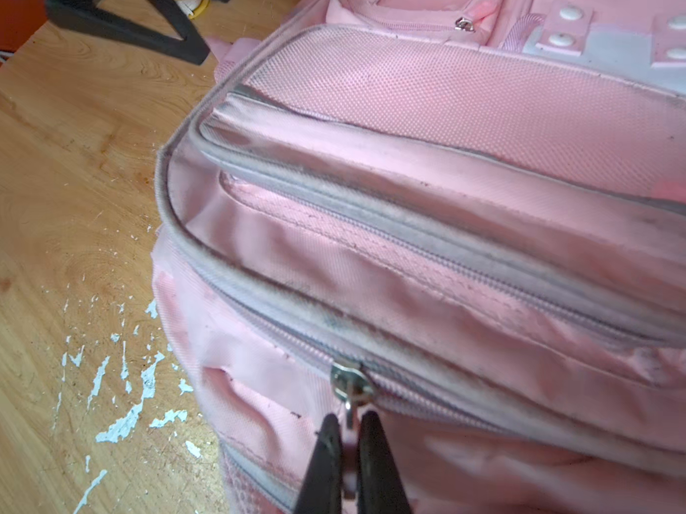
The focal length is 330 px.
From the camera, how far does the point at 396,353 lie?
10.0 cm

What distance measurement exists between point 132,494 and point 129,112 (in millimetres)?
367

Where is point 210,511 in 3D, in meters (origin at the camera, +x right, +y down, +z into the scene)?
(-0.085, 0.153, 0.226)

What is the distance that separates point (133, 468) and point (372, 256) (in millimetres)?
251

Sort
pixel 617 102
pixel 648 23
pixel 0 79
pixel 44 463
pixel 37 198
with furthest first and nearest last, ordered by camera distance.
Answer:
pixel 0 79
pixel 37 198
pixel 44 463
pixel 648 23
pixel 617 102

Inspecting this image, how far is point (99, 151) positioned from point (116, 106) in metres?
0.066

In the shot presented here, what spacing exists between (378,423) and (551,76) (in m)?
0.157

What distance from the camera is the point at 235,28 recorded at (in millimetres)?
400

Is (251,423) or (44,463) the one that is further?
(44,463)

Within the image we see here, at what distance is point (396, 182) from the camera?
4.76 inches

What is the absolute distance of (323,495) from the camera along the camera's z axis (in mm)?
68

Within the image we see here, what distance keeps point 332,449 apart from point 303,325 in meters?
0.035

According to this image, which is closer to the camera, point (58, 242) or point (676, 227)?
point (676, 227)

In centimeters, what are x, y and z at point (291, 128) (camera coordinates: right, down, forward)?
(-2.2, -5.3, 14.3)

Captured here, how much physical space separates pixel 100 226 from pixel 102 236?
0.043ft

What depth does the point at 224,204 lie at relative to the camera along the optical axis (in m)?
0.131

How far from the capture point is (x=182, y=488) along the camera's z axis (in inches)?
9.27

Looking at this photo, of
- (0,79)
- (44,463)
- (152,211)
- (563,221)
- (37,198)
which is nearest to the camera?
(563,221)

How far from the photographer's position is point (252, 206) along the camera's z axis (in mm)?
129

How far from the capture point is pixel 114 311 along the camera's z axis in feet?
0.985

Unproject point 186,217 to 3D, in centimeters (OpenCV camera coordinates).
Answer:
(-6.0, -1.5, 13.0)

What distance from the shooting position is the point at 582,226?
0.111 metres

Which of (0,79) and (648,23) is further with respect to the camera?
(0,79)
